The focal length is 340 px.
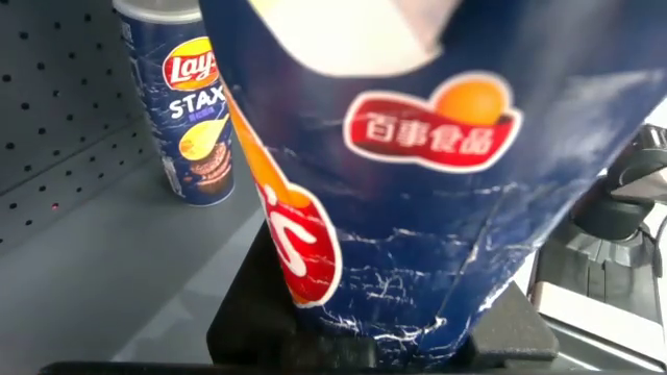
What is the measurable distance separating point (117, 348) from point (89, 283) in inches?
2.67

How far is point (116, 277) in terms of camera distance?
30.1cm

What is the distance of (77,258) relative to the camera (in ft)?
1.010

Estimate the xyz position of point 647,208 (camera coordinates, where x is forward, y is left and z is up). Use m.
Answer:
(0.454, -0.418, -0.024)

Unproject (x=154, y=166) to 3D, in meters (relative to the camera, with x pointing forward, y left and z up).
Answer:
(0.399, 0.209, 0.029)

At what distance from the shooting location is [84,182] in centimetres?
34.2

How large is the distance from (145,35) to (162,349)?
9.25 inches

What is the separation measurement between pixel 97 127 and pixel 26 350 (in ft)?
0.648

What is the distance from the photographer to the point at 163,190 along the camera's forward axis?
376 millimetres

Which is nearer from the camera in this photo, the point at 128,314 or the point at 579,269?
the point at 128,314

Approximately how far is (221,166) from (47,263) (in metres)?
0.173

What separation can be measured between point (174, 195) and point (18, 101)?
150 mm

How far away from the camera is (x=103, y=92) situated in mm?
323

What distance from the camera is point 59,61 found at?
278 mm

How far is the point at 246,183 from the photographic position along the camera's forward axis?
0.404m

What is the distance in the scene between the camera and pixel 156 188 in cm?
37.7

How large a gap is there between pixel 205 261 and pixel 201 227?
0.042 metres

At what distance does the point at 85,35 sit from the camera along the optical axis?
11.33 inches

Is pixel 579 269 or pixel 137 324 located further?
pixel 579 269

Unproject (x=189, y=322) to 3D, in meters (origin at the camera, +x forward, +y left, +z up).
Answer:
(0.285, 0.121, -0.110)

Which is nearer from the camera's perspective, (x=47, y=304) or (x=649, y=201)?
(x=47, y=304)
